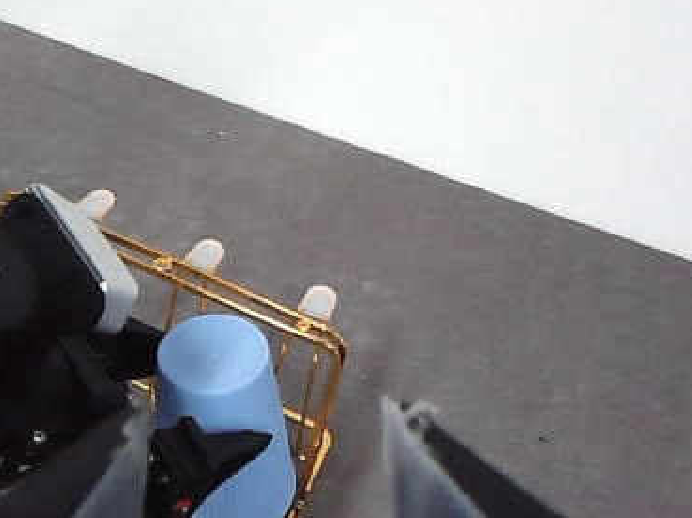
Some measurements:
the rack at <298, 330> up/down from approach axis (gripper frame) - Down by 0.141 meters.
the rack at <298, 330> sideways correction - Right by 0.009 meters.
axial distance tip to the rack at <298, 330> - 0.333 meters.
